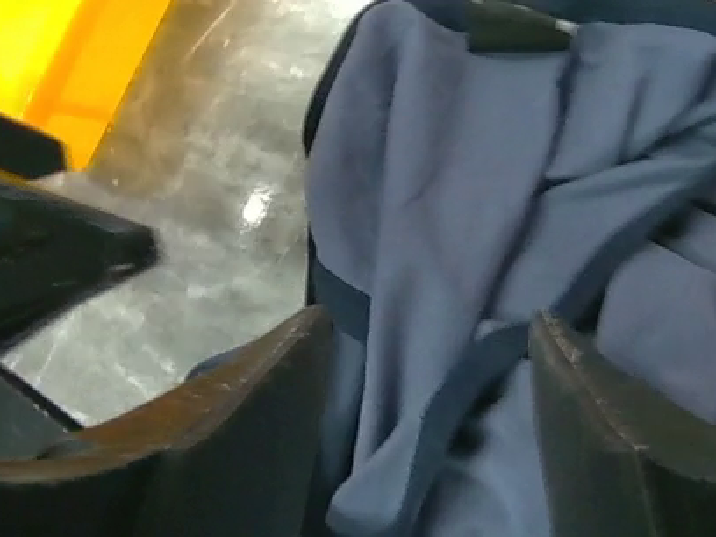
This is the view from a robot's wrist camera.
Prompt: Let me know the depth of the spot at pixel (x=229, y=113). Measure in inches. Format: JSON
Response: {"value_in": 12.9}

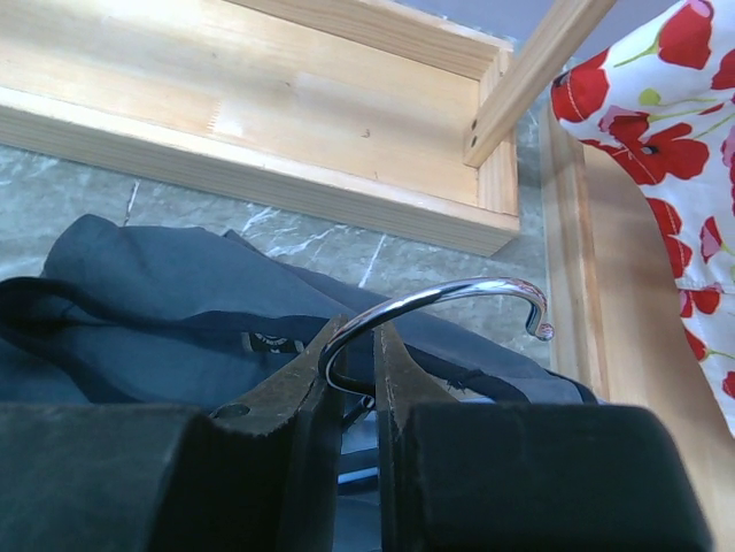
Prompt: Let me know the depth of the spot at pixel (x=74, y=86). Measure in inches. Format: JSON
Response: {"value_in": 14.7}

